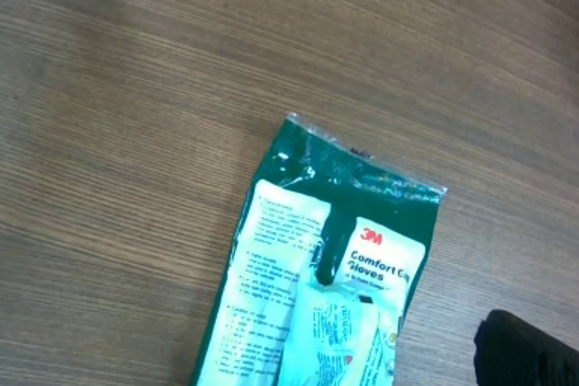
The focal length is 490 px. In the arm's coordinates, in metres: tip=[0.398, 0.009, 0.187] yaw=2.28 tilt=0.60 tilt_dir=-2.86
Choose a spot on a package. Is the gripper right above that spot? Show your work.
Package: pixel (338, 214)
Where the gripper would land: (126, 251)
Gap right in the picture ≈ 0.132 m
Gap up in the picture ≈ 0.023 m
Picture right, in the arm's axes = (cos(yaw), sin(yaw)) = (cos(2.28), sin(2.28)) = (-0.651, 0.759)
Picture up, in the arm's axes = (-sin(yaw), cos(yaw)) = (-0.759, -0.651)
Move = gap right × picture right + gap up × picture up = 0.132 × (-0.651, 0.759) + 0.023 × (-0.759, -0.651) = (-0.103, 0.085) m
Goal = tip + move = (0.398, 0.009) + (-0.103, 0.085) = (0.295, 0.094) m
Distance to move = √((-0.103)² + 0.085²) = 0.134 m
Lined up (within 0.02 m)? 0.134 ≥ 0.02, so no
